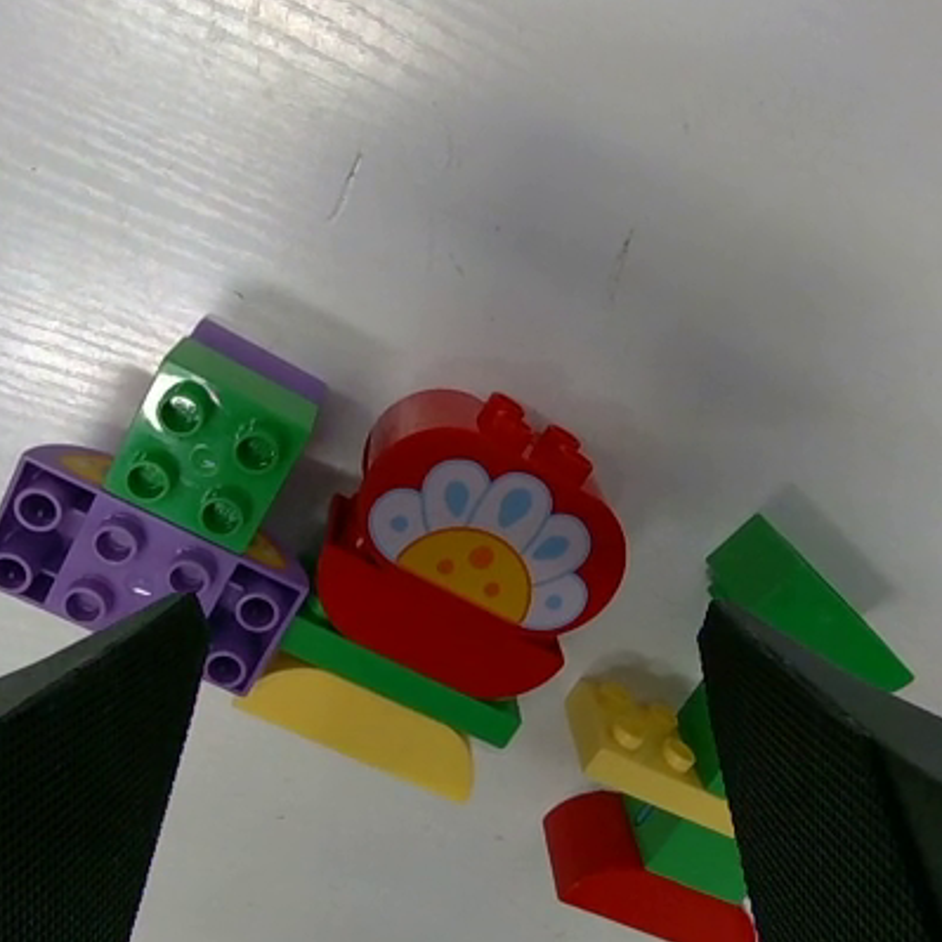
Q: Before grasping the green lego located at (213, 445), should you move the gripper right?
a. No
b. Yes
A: a. No
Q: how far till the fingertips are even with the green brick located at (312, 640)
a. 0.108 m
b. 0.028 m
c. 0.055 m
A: b. 0.028 m
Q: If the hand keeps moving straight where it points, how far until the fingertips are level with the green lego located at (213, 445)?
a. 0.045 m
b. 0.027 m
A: a. 0.045 m
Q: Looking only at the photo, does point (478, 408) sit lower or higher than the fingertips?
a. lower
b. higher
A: b. higher
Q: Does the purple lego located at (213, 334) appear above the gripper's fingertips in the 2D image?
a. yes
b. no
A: a. yes
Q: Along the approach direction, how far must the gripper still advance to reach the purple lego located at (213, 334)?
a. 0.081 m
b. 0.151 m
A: a. 0.081 m
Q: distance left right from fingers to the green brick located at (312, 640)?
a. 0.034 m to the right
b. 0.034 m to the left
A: b. 0.034 m to the left
